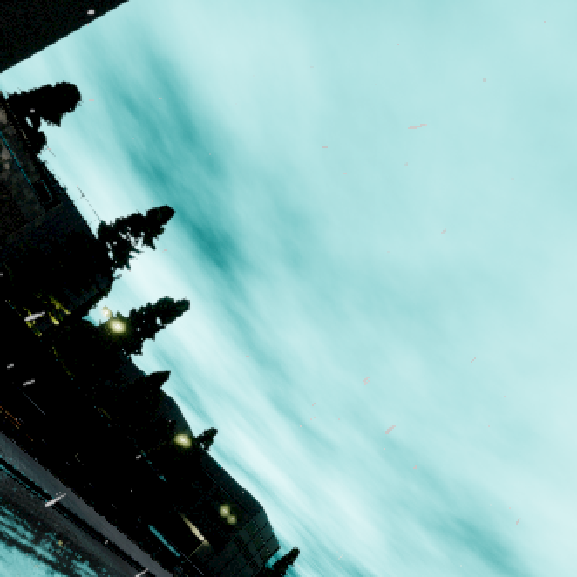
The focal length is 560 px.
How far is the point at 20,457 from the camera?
26869 mm

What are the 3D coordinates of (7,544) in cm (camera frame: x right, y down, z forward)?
(-719, 668, 1408)

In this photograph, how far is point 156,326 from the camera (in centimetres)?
5271

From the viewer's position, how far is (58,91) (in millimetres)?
43972

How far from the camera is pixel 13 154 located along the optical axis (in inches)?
124

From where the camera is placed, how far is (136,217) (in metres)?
45.2

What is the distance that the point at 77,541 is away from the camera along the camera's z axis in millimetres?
23585

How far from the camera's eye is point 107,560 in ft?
86.7

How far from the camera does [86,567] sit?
67.3 feet

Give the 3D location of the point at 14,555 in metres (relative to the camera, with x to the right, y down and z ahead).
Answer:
(-6.92, 6.85, 13.84)

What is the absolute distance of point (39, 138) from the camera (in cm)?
3685

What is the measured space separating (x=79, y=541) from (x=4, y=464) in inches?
194

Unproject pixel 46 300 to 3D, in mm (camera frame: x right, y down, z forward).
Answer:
(-18536, 1310, 44178)
